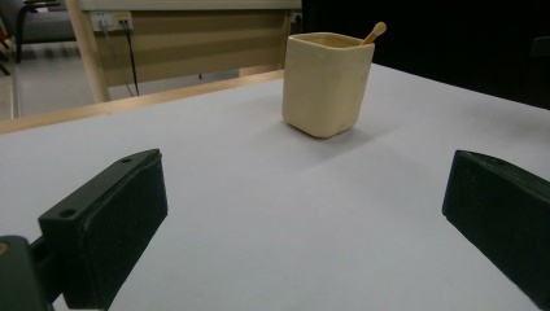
the cream square cup width estimate (cm) = 9.9
viewer distance to the cream square cup (cm) = 29.8
